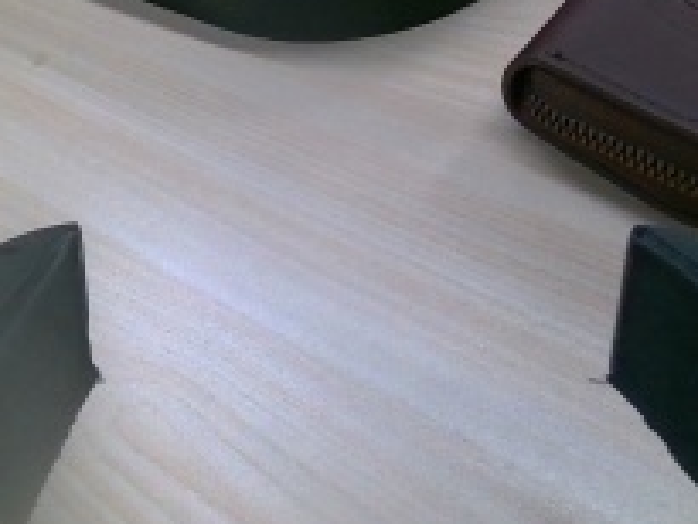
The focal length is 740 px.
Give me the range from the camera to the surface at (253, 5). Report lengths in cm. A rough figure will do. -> 22
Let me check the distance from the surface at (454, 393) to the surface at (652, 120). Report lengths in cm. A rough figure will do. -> 7
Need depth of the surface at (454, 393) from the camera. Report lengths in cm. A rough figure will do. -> 16
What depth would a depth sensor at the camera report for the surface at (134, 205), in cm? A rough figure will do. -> 20
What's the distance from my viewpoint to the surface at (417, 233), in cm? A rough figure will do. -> 18
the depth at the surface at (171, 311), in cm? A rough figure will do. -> 18
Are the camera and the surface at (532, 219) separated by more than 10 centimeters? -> Yes
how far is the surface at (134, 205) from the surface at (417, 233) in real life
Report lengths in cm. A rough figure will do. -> 8
